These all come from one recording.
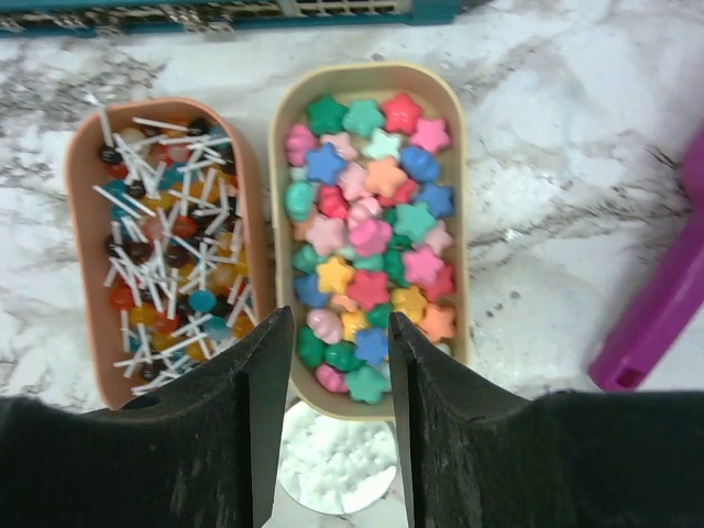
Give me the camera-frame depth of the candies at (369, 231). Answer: roughly 233 mm
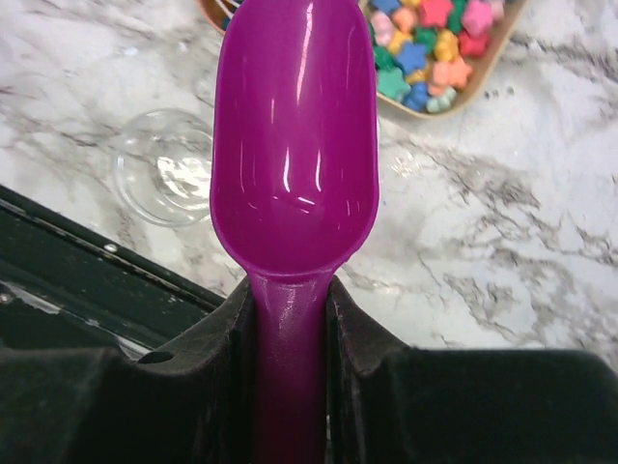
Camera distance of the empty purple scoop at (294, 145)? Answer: roughly 147 mm
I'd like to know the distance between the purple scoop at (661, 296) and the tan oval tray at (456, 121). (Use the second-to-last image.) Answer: roughly 145 mm
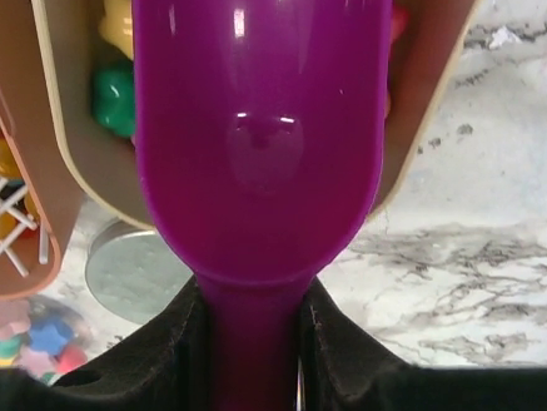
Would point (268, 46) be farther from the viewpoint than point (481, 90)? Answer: nope
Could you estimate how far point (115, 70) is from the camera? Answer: roughly 150 mm
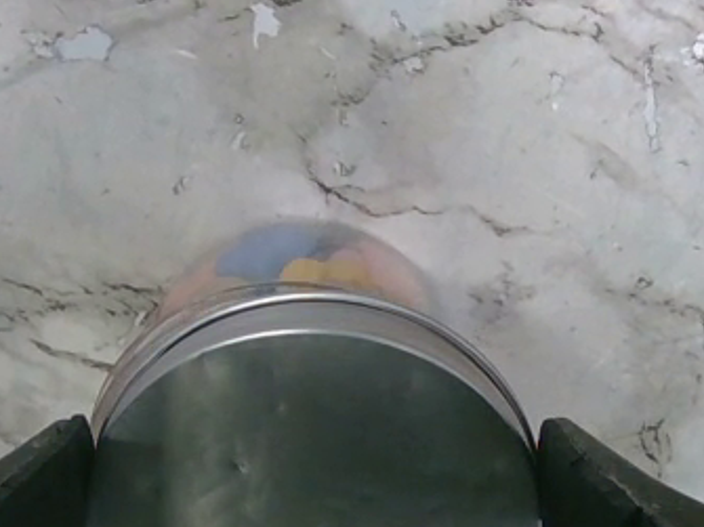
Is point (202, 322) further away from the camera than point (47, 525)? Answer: yep
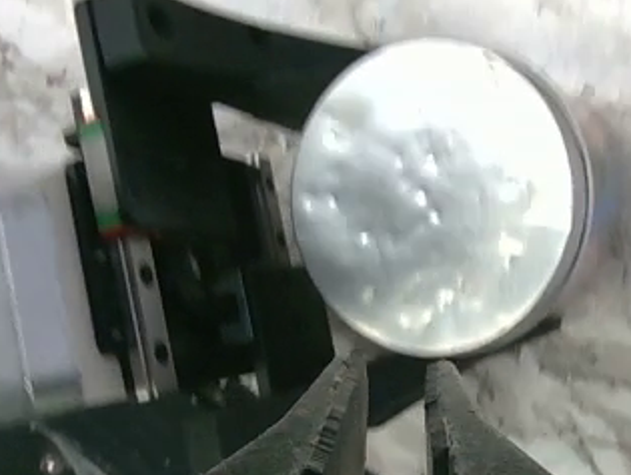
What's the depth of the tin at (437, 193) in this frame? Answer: roughly 200 mm
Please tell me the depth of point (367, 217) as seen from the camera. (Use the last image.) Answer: roughly 213 mm
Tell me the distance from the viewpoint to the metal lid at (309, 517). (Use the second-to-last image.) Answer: roughly 135 mm
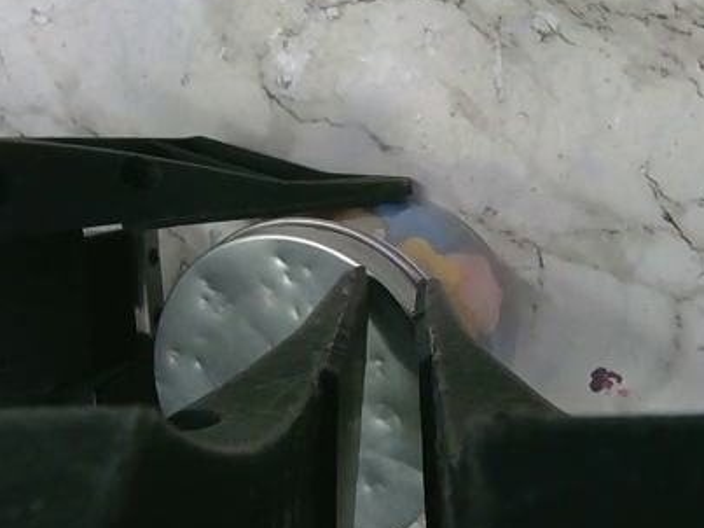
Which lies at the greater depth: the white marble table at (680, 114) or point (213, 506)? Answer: the white marble table at (680, 114)
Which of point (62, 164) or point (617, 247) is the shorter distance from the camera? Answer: point (62, 164)
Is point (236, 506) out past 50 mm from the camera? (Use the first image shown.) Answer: yep
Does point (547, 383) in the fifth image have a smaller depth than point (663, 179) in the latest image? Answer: nope
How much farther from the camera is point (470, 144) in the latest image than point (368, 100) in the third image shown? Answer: 85 mm
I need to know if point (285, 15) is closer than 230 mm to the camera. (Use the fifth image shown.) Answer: nope
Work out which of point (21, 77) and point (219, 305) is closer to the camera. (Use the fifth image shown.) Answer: point (219, 305)
